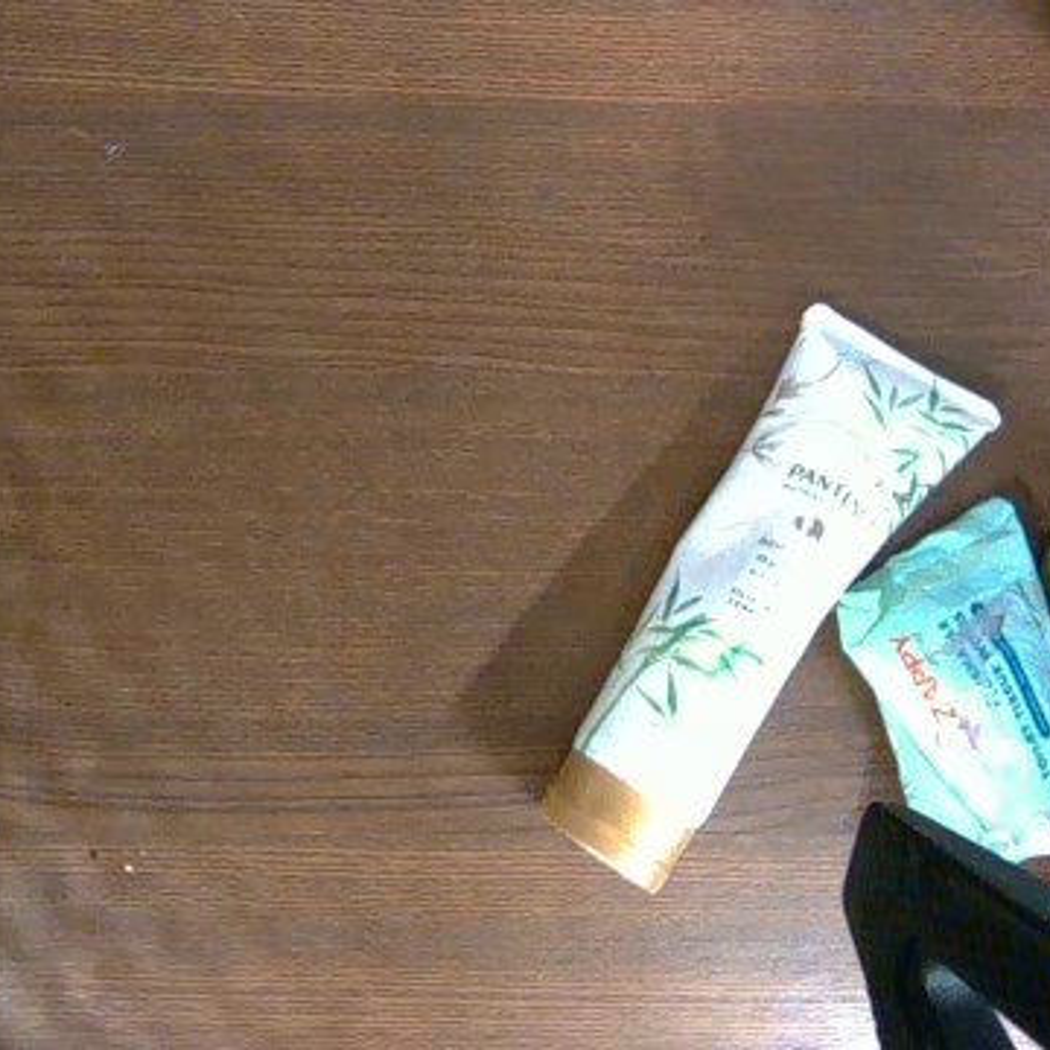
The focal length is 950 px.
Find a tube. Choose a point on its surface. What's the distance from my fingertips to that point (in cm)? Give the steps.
Where the fingertips would meet: pixel (379, 863), depth ≈ 9.5 cm
Tube: pixel (867, 427), depth ≈ 33.1 cm
Ahead = object depth - fingertip depth = 33.1 - 9.5 = 23.6 cm
Right of the fingertips ≈ 16.9 cm
Down from the fingertips ≈ -6.9 cm
Distance = √(ahead² + right² + down²) = √(23.6² + 16.9² + (-6.9)²) = 29.8 cm
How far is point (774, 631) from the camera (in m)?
0.319
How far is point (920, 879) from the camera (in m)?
0.081
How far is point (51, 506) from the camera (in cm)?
35.3
